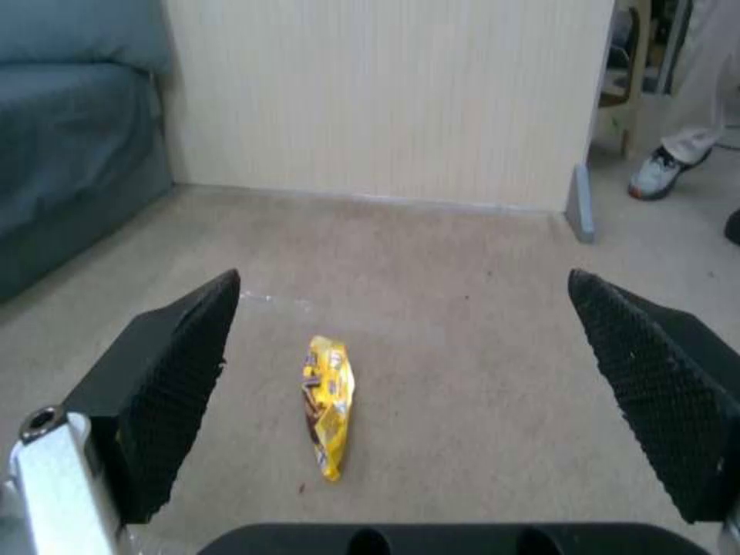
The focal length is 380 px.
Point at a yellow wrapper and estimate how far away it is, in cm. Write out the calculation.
Pixel: (327, 386)
Endpoints: (304, 406), (350, 410)
Size in pixels = sqrt((350 - 304)**2 + (410 - 406)**2) = 46 px
Real size ~ 6.6 cm
Distance from the camera = focal length * real size / size in pixels = 380 * 6.6 / 46 = 54.5 cm
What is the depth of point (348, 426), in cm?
54.2
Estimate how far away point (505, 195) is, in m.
1.05
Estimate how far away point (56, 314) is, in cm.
76.4
